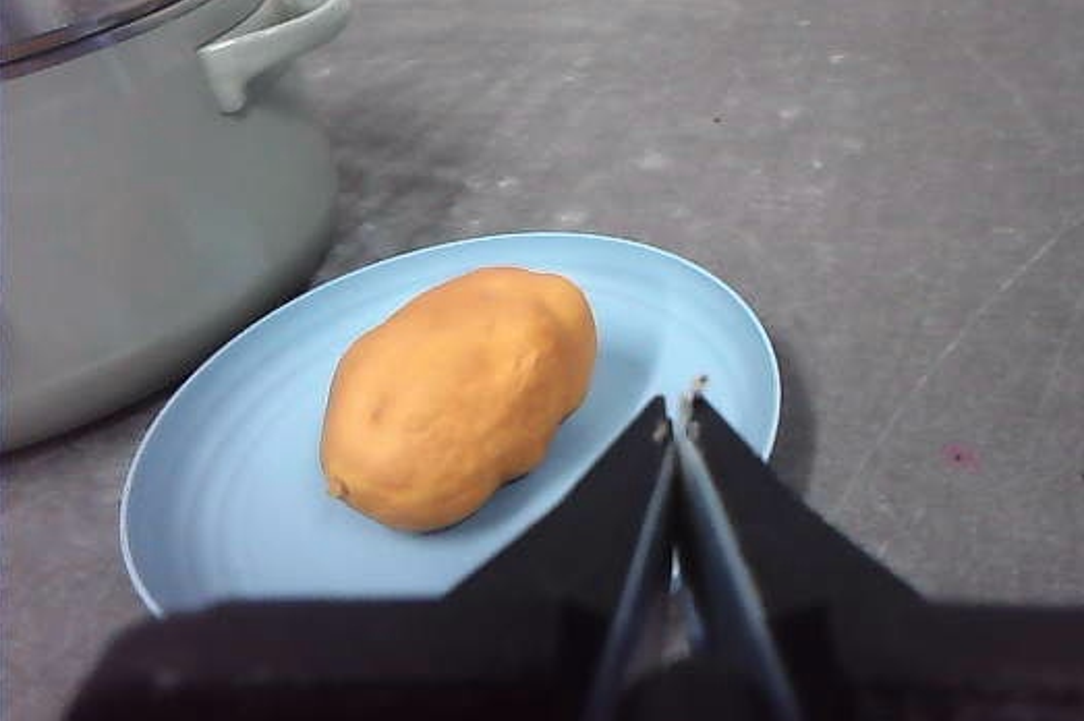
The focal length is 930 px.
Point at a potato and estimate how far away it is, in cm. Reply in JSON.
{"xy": [457, 394], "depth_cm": 26.3}
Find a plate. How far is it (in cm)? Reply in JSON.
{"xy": [226, 471], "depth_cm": 30.3}
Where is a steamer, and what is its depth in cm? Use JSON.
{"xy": [125, 245], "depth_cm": 30.5}
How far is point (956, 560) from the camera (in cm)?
25.9
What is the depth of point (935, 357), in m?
0.332
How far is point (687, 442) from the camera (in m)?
0.114
